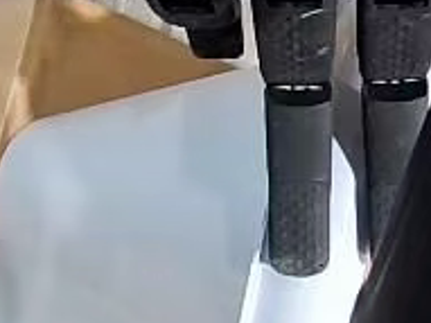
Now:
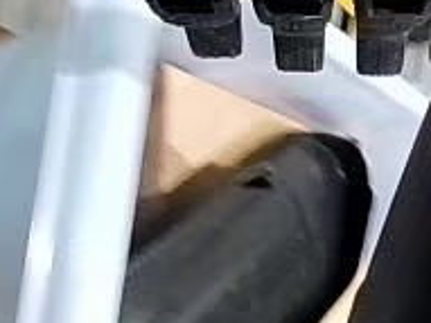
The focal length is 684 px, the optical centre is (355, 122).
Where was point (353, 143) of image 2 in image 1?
out of view
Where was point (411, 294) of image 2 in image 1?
on the gripper
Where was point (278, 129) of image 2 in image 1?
out of view
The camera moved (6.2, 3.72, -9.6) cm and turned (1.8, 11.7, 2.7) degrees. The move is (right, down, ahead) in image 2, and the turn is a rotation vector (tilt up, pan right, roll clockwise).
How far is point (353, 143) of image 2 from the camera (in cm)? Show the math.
Match in image 1: out of view, so can't triangulate
Depth by eye ≈ 49.4 cm
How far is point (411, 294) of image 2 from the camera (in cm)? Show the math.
Match in image 1: it moves with the camera, so can't triangulate
Depth by eye ≈ 6.8 cm
